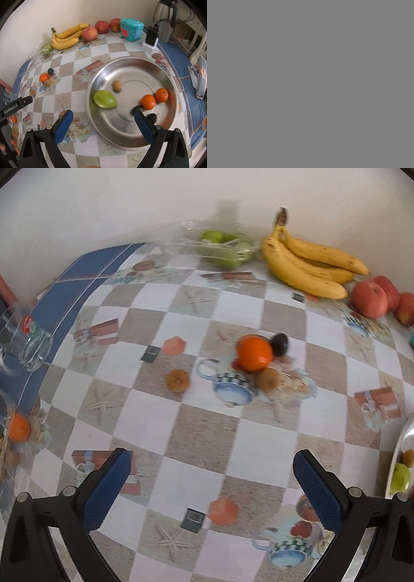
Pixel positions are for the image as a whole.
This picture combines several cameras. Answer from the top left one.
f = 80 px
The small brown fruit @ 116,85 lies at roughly 0.189 meters from the camera.
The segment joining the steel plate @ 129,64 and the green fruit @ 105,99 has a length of 0.125 meters.
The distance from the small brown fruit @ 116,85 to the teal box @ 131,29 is 0.228 meters.
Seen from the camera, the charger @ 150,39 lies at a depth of 0.195 meters.
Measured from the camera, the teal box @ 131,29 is 0.224 meters away.
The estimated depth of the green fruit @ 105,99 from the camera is 0.168 meters.
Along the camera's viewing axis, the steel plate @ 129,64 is 0.213 meters out.
